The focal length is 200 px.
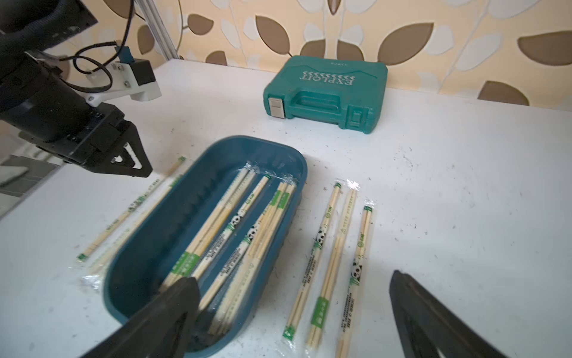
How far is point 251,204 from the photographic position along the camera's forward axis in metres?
0.317

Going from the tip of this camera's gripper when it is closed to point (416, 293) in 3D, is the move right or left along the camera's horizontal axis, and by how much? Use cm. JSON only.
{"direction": "right", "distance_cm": 5.0}

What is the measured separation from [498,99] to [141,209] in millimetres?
761

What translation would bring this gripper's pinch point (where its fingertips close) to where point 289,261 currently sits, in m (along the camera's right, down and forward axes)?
(-0.001, 0.055, 0.171)

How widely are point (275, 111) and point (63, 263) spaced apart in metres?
0.416

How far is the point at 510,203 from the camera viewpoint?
293 mm

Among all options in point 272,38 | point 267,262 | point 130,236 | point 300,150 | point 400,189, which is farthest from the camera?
point 272,38

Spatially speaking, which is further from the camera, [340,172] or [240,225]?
[340,172]

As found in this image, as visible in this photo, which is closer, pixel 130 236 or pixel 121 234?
pixel 130 236

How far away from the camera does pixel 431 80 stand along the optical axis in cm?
48.8

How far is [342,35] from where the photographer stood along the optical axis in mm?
503

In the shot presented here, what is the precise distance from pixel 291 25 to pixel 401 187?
0.477 m

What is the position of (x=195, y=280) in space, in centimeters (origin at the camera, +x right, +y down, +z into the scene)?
(-4.5, 4.6, 9.5)

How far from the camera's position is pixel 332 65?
480 mm

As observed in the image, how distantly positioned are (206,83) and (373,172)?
52.6cm

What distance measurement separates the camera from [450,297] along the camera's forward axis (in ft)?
0.749

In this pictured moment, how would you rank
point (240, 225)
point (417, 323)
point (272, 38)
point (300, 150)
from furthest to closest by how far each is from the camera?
point (272, 38), point (300, 150), point (240, 225), point (417, 323)

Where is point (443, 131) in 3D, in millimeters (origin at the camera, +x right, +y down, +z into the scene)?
(304, -82, 396)

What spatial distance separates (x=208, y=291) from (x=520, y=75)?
68.5 cm

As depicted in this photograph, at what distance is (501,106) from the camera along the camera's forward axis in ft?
1.415

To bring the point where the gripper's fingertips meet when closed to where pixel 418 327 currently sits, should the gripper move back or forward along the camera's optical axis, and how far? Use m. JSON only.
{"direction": "back", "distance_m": 0.018}

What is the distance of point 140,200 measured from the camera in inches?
13.55

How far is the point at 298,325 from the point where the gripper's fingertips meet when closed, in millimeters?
164

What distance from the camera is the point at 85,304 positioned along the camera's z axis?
25.1 cm

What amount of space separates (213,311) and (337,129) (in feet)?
1.179

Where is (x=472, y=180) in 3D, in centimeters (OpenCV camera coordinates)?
(29.4, 0.7, 32.1)
